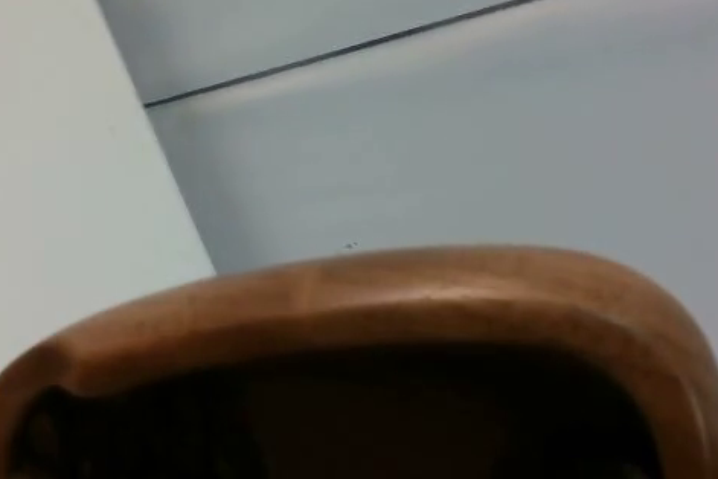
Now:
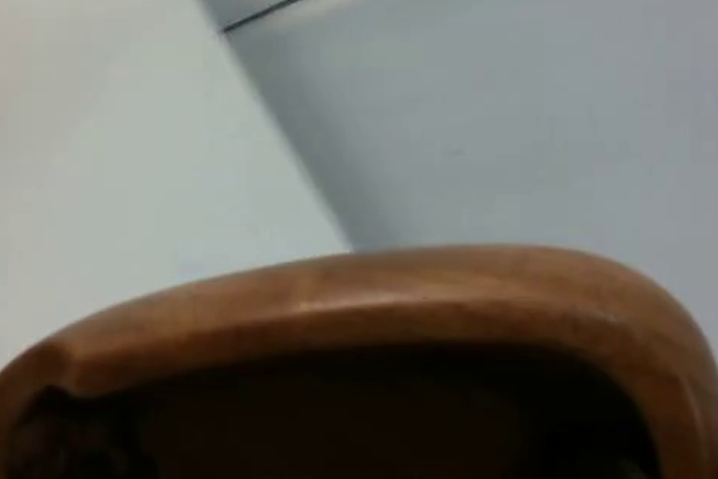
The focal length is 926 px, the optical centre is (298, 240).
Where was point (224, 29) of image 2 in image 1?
[142, 108]
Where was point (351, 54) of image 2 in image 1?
[261, 147]
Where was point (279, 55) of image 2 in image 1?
[193, 139]
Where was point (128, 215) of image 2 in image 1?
[30, 277]
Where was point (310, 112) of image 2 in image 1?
[216, 195]
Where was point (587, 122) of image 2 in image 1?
[470, 236]
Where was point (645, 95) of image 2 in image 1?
[522, 218]
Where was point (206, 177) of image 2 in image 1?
[110, 248]
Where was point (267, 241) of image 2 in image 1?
hidden
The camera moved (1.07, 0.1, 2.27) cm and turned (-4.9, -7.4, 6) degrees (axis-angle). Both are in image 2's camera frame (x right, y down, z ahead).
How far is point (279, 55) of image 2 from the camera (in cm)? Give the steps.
In image 1: (193, 139)
Lens distortion: small
Corrected for the turn = (193, 139) rotated by (4.9, 7.4, -6) degrees = (298, 64)
Parallax in x = 298 - 279 = 19 px
Pixels from centre = 298 - 298 = 0 px
Depth = (focal length * move right - pixels from centre * move ahead) / parallax = (926 * 1.07 - 0 * 2.27) / 19 = (990.82 - 0) / 19 = 990.82 / 19 = 52.1 cm
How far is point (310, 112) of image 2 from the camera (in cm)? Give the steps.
In image 1: (216, 195)
Lens distortion: small
Corrected for the turn = (216, 195) rotated by (4.9, 7.4, -6) degrees = (327, 118)
Parallax in x = 327 - 310 = 17 px
Pixels from centre = 327 - 298 = 29 px
Depth = (focal length * move right - pixels from centre * move ahead) / parallax = (926 * 1.07 - 29 * 2.27) / 17 = (990.82 - 65.83) / 17 = 924.99 / 17 = 54.4 cm
